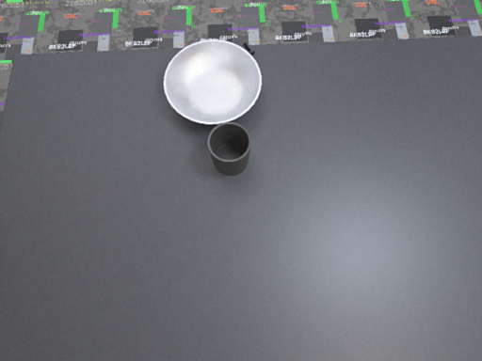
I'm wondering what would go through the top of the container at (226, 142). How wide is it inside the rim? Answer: 2.3 inches
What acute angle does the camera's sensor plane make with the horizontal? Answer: 18°
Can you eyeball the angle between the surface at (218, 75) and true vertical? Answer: 88°
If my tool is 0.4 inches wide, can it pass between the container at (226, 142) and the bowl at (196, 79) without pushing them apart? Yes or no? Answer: yes
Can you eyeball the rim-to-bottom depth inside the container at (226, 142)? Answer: 2.6 inches
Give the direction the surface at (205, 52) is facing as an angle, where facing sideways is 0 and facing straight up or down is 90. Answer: 39°
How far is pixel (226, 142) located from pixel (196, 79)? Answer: 5.5 inches
